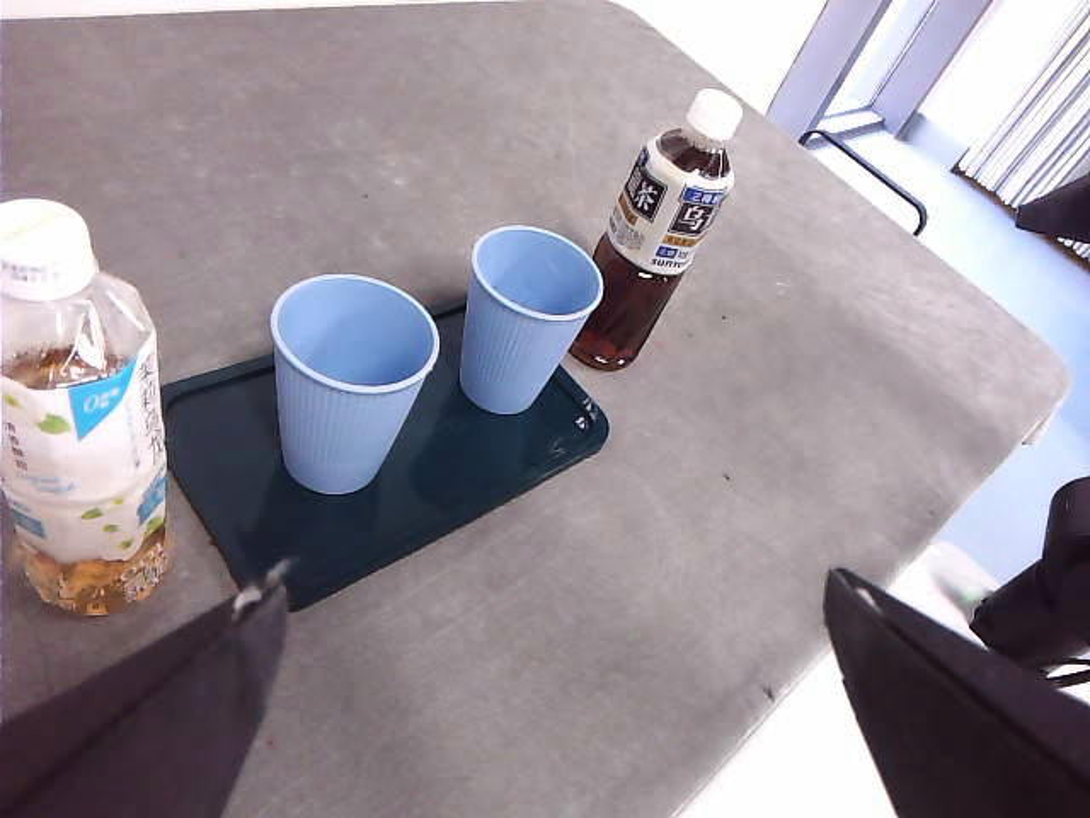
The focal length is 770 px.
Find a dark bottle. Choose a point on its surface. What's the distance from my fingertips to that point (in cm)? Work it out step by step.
Where the fingertips would meet: pixel (564, 596), depth ≈ 12.3 cm
Dark bottle: pixel (665, 230), depth ≈ 50.4 cm
Ahead = object depth − fingertip depth = 50.4 − 12.3 = 38.1 cm
Right of the fingertips ≈ 6.9 cm
Down from the fingertips ≈ -14.7 cm
Distance = √(ahead² + right² + down²) = √(38.1² + 6.9² + (-14.7)²) = 41.4 cm
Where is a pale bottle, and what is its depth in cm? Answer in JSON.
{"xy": [77, 411], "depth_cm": 26.1}
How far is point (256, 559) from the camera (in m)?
0.415
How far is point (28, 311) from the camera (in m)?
0.239
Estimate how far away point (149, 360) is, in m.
0.283
